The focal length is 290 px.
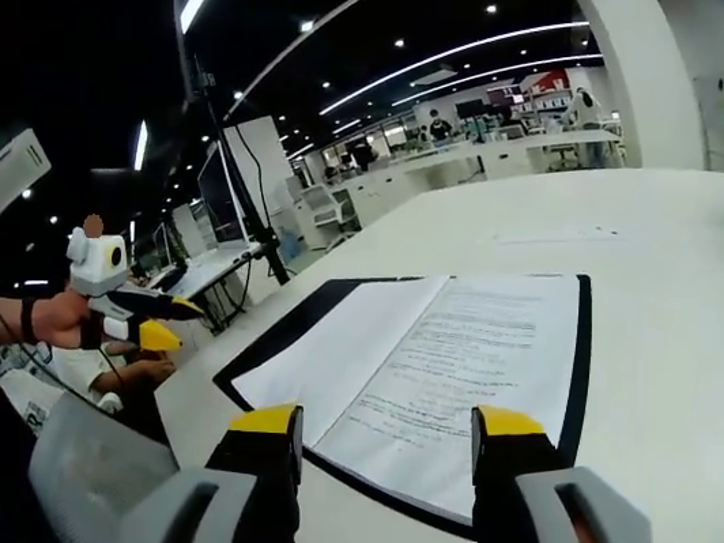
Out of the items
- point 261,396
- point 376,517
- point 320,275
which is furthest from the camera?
point 320,275

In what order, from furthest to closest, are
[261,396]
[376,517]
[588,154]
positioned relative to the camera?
[588,154] → [261,396] → [376,517]

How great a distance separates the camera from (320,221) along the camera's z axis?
350.4 cm

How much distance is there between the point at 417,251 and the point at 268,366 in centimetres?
36.5

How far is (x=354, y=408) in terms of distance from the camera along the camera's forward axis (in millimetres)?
246

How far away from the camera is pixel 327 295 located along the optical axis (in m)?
0.544

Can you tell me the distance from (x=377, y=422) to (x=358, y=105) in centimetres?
619.8

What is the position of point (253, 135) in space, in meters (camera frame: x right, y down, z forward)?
(-1.883, -2.350, 4.322)

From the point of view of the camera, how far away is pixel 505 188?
0.801 m

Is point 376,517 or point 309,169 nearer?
point 376,517

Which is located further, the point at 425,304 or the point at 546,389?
the point at 425,304

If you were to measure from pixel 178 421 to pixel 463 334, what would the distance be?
425mm

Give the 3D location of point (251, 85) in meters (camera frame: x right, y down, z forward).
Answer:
(-1.574, -2.595, 3.172)

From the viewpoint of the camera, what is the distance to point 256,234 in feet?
2.395

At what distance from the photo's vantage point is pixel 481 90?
4.815m

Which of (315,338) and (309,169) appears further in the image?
(309,169)

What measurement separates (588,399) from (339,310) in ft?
1.234

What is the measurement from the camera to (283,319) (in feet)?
1.720

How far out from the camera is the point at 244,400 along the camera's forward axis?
33.2 cm

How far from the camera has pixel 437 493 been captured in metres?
0.137

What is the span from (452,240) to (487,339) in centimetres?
33.7

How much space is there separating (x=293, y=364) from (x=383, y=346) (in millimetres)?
130

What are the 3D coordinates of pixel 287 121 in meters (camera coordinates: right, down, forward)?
(-1.530, -3.029, 5.132)
